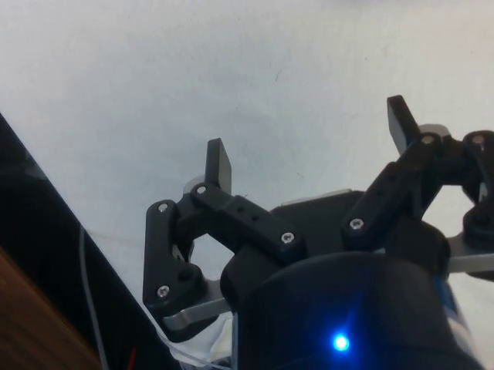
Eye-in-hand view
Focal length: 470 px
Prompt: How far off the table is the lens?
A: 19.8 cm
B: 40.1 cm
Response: B

